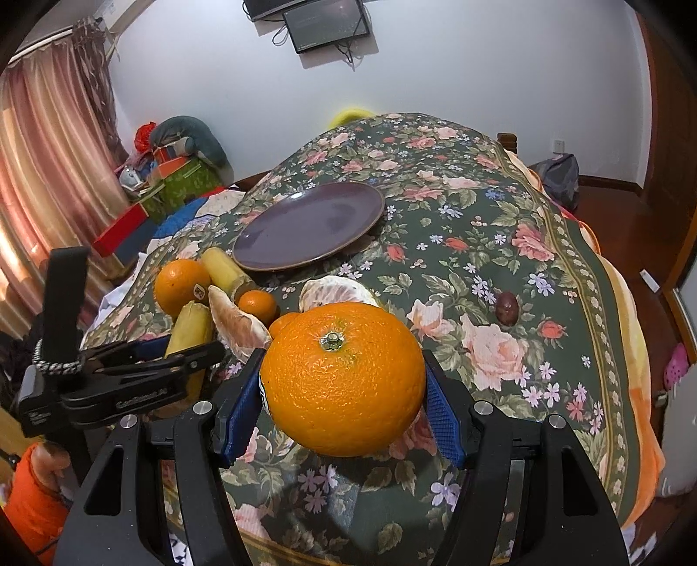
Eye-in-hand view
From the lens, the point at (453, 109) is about 112.9 cm away.
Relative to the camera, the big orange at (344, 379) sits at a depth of 7.8 cm.
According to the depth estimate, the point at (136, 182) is 139.7 cm from the camera.
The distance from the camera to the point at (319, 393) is 7.7 cm.
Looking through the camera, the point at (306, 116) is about 131.3 cm away.
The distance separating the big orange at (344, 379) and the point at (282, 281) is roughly 20.2 cm.
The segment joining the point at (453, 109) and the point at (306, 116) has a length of 82.8 cm.
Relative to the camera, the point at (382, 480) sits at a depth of 11.5 cm.
